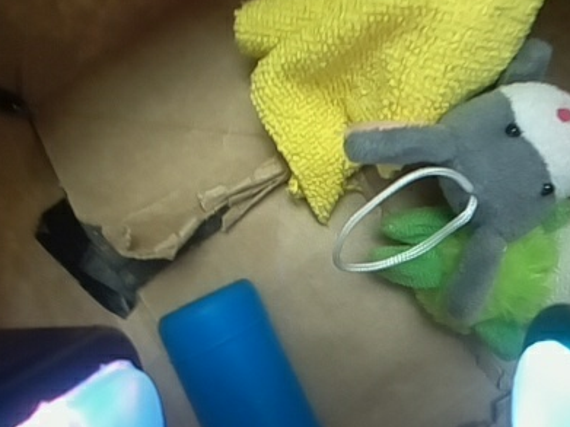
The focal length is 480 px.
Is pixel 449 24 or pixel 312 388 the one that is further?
pixel 312 388

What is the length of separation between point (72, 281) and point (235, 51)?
0.104m

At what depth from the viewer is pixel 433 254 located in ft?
0.461

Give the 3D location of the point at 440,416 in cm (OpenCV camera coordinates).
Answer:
(5.2, 6.9, 16.1)

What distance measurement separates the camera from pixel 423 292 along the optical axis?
148 millimetres

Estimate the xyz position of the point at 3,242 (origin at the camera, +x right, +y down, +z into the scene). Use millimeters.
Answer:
(-93, 10, 160)

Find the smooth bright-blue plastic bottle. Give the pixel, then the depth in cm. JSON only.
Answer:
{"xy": [251, 413], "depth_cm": 14.3}

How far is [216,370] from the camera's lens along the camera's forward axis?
0.144m

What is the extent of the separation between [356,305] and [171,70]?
0.369 ft

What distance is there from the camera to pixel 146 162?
0.585 ft

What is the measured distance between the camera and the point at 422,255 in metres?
0.141

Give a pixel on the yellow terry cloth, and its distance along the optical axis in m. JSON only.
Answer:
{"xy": [419, 32], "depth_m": 0.112}

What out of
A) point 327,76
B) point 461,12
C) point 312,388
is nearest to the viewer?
point 461,12

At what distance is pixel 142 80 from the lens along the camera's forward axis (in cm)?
18.6

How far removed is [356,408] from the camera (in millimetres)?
166

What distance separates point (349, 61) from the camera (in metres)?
0.132

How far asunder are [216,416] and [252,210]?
0.068 m

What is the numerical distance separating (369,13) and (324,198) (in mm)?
64
